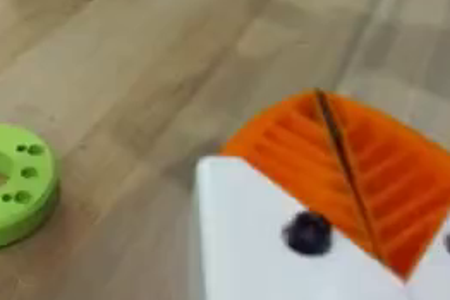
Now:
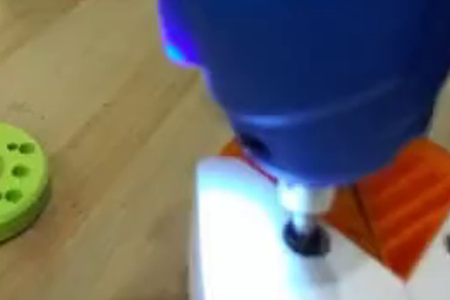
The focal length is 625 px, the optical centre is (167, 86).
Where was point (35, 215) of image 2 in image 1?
[45, 215]
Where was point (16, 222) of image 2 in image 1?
[26, 222]
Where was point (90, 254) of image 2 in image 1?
[99, 254]
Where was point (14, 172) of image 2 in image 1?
[23, 173]
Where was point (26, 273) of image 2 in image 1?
[36, 273]
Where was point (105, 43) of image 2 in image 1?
[113, 44]
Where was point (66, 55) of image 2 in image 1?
[74, 57]
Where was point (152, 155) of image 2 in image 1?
[160, 155]
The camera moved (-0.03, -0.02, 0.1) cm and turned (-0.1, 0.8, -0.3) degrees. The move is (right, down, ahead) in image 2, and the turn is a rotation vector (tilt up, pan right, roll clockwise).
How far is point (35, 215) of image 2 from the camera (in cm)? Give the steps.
Match in image 1: (45, 215)
Lens distortion: small
With the camera's turn undone = (45, 215) rotated by (0.1, -0.8, 0.3) degrees = (35, 214)
Disparity in y = 214 - 215 = -1 px, too small to triangulate
Depth by eye: about 35.9 cm
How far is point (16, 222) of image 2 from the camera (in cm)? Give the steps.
Match in image 1: (26, 222)
Lens distortion: small
With the camera's turn undone = (26, 222) rotated by (0.1, -0.8, 0.3) degrees = (16, 221)
Disparity in y = 221 - 222 = -1 px, too small to triangulate
Depth by eye: about 34.4 cm
